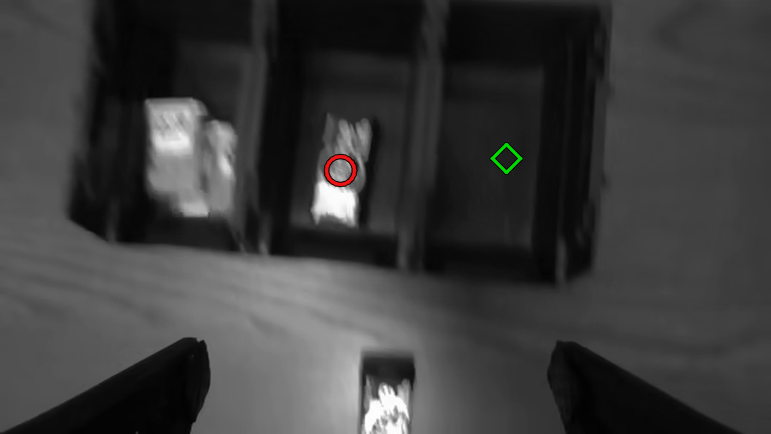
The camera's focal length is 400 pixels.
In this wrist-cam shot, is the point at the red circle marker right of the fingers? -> no
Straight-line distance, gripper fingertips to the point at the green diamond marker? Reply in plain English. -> The fingertips are 23.1 cm from the point at the green diamond marker.
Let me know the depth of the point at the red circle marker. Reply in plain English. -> It's roughly 28.2 cm from the lens.
